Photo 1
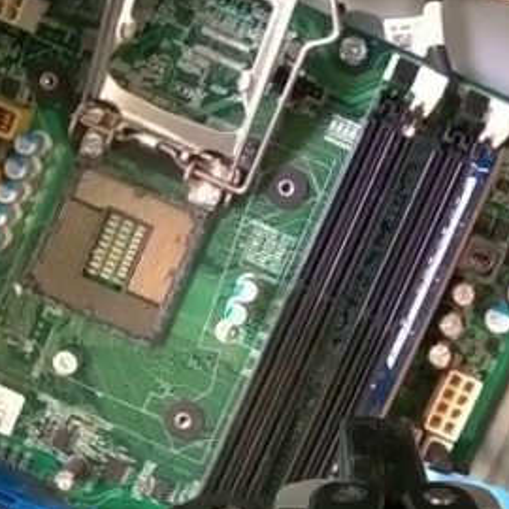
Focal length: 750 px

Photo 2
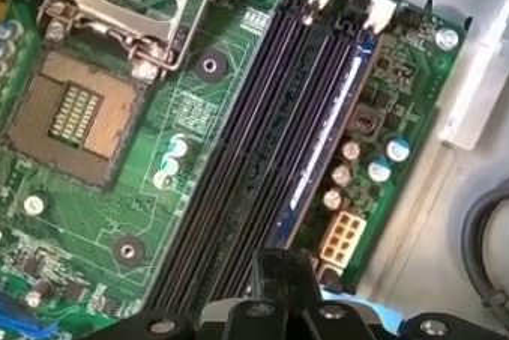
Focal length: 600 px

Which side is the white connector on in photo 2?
Right
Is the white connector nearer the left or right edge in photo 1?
Right
